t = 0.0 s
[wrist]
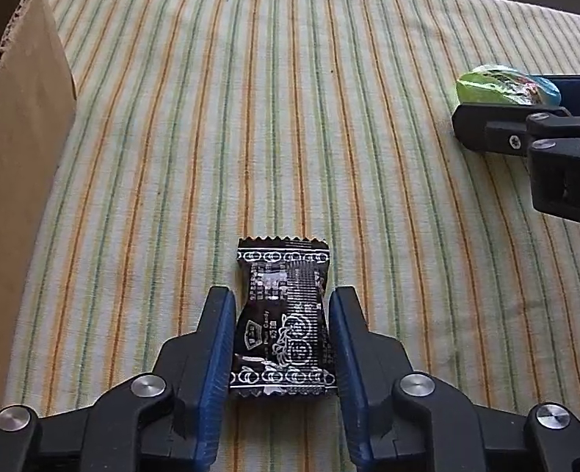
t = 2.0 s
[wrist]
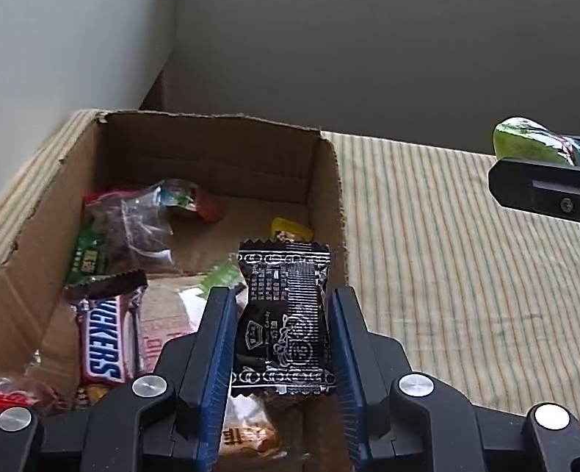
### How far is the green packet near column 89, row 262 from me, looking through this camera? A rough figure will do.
26 cm

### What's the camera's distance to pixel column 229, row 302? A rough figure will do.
11 cm

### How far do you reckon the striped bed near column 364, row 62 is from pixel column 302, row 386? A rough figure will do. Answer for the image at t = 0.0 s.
14 cm

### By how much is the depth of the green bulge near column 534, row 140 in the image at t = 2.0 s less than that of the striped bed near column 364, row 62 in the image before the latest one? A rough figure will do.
4 cm

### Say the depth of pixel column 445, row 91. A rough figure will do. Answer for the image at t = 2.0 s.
81 cm

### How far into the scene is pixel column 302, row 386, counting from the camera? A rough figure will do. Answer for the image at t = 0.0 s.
11 cm

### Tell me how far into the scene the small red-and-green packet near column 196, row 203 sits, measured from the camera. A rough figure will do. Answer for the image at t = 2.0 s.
30 cm

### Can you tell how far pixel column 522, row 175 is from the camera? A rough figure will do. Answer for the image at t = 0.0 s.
17 cm

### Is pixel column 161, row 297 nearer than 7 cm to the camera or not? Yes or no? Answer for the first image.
no

